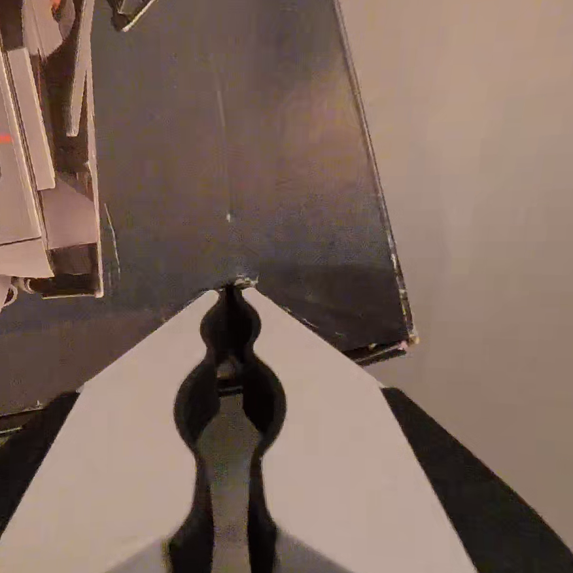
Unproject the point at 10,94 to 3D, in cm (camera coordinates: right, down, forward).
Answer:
(-7.2, -4.9, 13.6)

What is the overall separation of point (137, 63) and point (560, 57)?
0.539 ft

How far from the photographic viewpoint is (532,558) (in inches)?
2.66

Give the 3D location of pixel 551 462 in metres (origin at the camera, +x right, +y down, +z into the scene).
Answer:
(0.092, 0.063, 0.191)

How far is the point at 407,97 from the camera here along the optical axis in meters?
0.21

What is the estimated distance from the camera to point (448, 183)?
0.21 metres

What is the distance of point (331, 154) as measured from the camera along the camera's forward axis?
0.443 feet

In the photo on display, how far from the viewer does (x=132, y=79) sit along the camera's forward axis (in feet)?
0.45

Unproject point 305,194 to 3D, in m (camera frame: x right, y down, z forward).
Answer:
(0.003, -0.021, 0.133)

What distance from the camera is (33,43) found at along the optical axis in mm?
139

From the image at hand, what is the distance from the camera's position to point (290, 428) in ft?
0.28

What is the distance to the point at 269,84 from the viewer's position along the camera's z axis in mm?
138

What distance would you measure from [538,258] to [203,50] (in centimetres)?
13.9

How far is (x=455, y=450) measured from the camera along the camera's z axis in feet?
0.28
